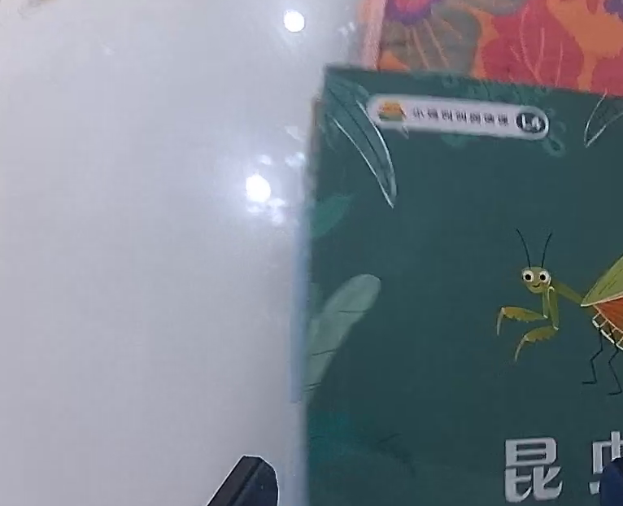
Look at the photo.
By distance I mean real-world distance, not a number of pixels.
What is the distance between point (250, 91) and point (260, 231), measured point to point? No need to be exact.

As the crow flies, point (250, 91) to point (260, 231) is 8 centimetres.

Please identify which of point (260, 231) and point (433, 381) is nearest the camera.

Comparing how far point (260, 231) and point (433, 381) are from the camera, the nearer is point (433, 381).

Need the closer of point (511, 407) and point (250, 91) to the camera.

Between point (511, 407) and point (250, 91), the one more in the foreground is point (511, 407).

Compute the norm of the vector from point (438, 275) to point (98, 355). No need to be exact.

The vector from point (438, 275) to point (98, 355) has a length of 16 centimetres.

